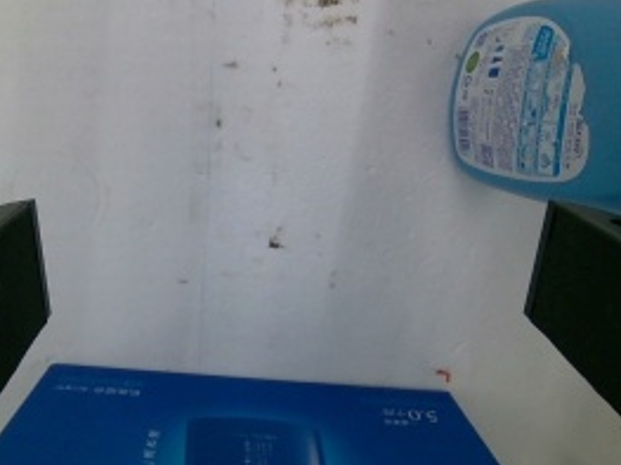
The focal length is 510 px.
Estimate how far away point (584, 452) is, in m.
0.331
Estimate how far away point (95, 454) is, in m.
0.234
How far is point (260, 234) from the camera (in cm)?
29.7
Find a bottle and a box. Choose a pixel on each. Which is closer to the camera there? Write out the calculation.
Bottle: at (615, 112), depth: about 16.1 cm
Box: at (234, 430), depth: about 25.9 cm
Comparison: 16.1 < 25.9
Closer to the camera: bottle
